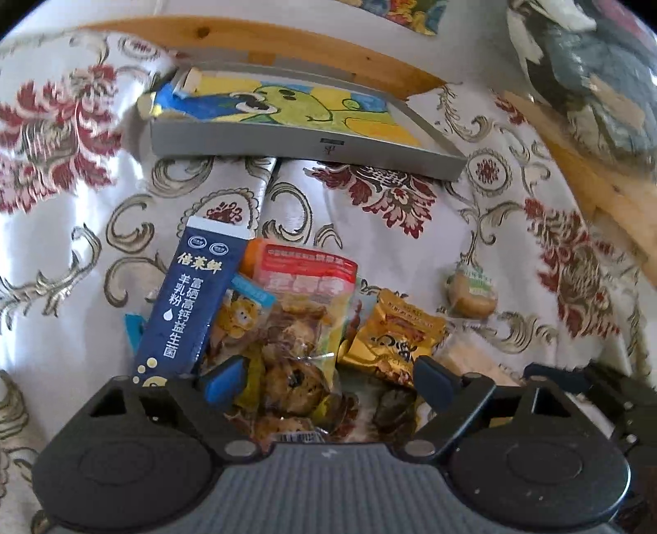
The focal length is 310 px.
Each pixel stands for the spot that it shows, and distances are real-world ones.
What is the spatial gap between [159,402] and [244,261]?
0.121 meters

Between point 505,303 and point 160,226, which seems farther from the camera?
point 505,303

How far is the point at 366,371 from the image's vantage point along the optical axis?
0.564 ft

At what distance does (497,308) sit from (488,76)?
0.662m

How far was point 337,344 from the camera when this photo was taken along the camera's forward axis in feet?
0.552

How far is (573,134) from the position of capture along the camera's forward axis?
0.407 m

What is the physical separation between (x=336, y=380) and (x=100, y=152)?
0.269 m

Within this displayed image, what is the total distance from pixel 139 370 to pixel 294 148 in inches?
8.97

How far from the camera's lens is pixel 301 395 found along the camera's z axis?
139 mm

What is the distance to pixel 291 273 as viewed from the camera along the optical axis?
0.607 feet

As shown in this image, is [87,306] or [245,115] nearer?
[87,306]

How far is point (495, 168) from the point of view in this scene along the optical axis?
359 millimetres

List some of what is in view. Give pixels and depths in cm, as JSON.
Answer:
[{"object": "gold packet", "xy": [393, 341], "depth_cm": 19.0}, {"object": "blue box", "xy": [192, 304], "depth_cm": 15.5}, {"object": "grey tray", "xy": [303, 151], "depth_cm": 27.7}]

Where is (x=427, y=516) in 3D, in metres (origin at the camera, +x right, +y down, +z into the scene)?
(0.017, 0.041, 0.036)

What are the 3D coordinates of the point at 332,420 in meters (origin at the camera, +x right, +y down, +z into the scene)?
(0.002, 0.083, 0.151)

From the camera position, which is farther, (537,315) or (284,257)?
(537,315)

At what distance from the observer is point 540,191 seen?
1.065 feet

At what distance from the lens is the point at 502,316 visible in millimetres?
264
